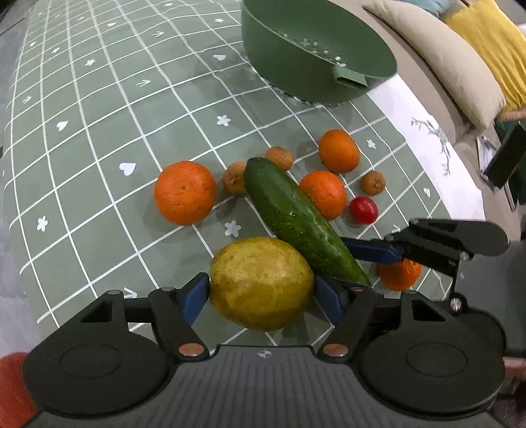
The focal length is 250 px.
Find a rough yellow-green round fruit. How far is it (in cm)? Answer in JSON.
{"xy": [262, 282], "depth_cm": 12.7}
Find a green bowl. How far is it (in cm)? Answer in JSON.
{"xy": [325, 71], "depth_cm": 18.0}
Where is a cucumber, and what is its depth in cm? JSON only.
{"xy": [283, 207], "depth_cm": 15.9}
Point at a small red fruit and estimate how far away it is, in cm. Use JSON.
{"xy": [362, 207], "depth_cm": 21.3}
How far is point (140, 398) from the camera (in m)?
0.039
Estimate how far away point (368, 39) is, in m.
0.246
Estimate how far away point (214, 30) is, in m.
0.261
